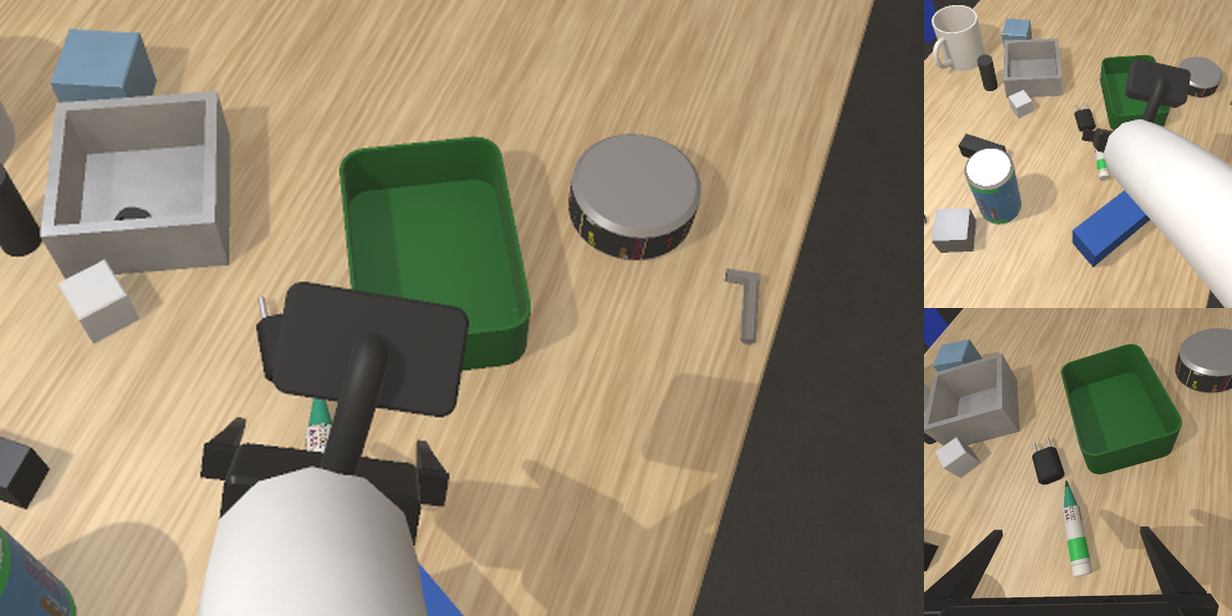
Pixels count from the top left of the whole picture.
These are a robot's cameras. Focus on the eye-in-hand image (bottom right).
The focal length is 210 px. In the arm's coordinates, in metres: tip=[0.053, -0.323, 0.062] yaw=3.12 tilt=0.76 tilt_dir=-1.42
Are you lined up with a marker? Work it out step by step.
Marker: at (1075, 535)
Where the gripper would land if lowered straight down: (1092, 546)
Error right in the picture ≈ -0.013 m
Error up in the picture ≈ 0.009 m
Picture right, in the arm's axes = (cos(yaw), sin(yaw)) = (cos(3.12), sin(3.12)) = (-1.000, 0.022)
Picture up, in the arm's axes = (-sin(yaw), cos(yaw)) = (-0.022, -1.000)
Move = error right × picture right + error up × picture up = -0.013 × (-1.000, 0.022) + 0.009 × (-0.022, -1.000) = (0.013, -0.009) m
New position = tip + move = (0.053, -0.323) + (0.013, -0.009) = (0.066, -0.332) m
Distance to move = √(0.013² + (-0.009)²) = 0.016 m
Lined up (within 0.02 m)? 0.016 < 0.02, so yes
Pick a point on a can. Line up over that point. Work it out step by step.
Can: at (1214, 360)
Where the gripper would land if lowered straight down: (1092, 546)
Error right in the picture ≈ 0.158 m
Error up in the picture ≈ 0.198 m
Picture right, in the arm's axes = (cos(yaw), sin(yaw)) = (cos(3.12), sin(3.12)) = (-1.000, 0.022)
Picture up, in the arm's axes = (-sin(yaw), cos(yaw)) = (-0.022, -1.000)
Move = error right × picture right + error up × picture up = 0.158 × (-1.000, 0.022) + 0.198 × (-0.022, -1.000) = (-0.162, -0.195) m
New position = tip + move = (0.053, -0.323) + (-0.162, -0.195) = (-0.109, -0.518) m
Distance to move = √((-0.162)² + (-0.195)²) = 0.254 m
Already lined up (within 0.02 m)? 0.254 ≥ 0.02, so no
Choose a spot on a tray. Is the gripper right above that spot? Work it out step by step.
Tray: at (1119, 410)
Where the gripper would land if lowered straight down: (1092, 546)
Error right in the picture ≈ 0.043 m
Error up in the picture ≈ 0.170 m
Picture right, in the arm's axes = (cos(yaw), sin(yaw)) = (cos(3.12), sin(3.12)) = (-1.000, 0.022)
Picture up, in the arm's axes = (-sin(yaw), cos(yaw)) = (-0.022, -1.000)
Move = error right × picture right + error up × picture up = 0.043 × (-1.000, 0.022) + 0.170 × (-0.022, -1.000) = (-0.047, -0.169) m
New position = tip + move = (0.053, -0.323) + (-0.047, -0.169) = (0.006, -0.492) m
Distance to move = √((-0.047)² + (-0.169)²) = 0.175 m
Lined up (within 0.02 m)? 0.175 ≥ 0.02, so no
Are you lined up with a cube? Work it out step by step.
Cube: at (958, 457)
Where the gripper would land if lowered straight down: (1092, 546)
Error right in the picture ≈ -0.158 m
Error up in the picture ≈ 0.104 m
Picture right, in the arm's axes = (cos(yaw), sin(yaw)) = (cos(3.12), sin(3.12)) = (-1.000, 0.022)
Picture up, in the arm's axes = (-sin(yaw), cos(yaw)) = (-0.022, -1.000)
Move = error right × picture right + error up × picture up = -0.158 × (-1.000, 0.022) + 0.104 × (-0.022, -1.000) = (0.156, -0.107) m
New position = tip + move = (0.053, -0.323) + (0.156, -0.107) = (0.209, -0.430) m
Distance to move = √(0.156² + (-0.107)²) = 0.189 m
Lined up (within 0.02 m)? 0.189 ≥ 0.02, so no
